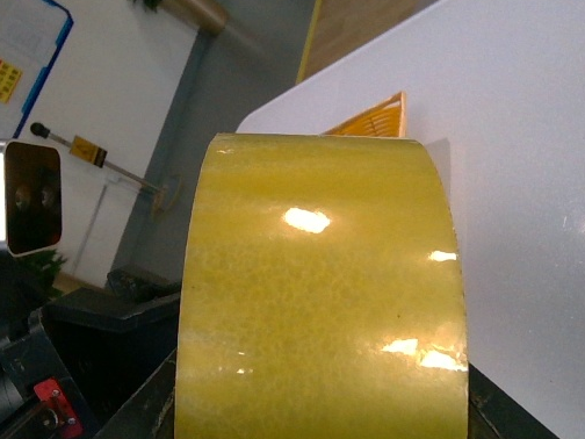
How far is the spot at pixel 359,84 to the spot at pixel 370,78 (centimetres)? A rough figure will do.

My estimate is 2 centimetres.

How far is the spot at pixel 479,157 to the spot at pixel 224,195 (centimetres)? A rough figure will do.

My estimate is 47 centimetres.

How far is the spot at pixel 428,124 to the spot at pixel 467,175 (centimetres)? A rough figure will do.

My estimate is 10 centimetres.

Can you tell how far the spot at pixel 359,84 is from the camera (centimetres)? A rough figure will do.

Approximately 73 centimetres.

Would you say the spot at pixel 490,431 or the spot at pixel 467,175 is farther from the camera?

I think the spot at pixel 467,175.

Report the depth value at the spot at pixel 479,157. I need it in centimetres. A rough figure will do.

Estimated at 50 centimetres.

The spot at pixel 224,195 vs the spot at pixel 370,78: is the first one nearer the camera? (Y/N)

Y

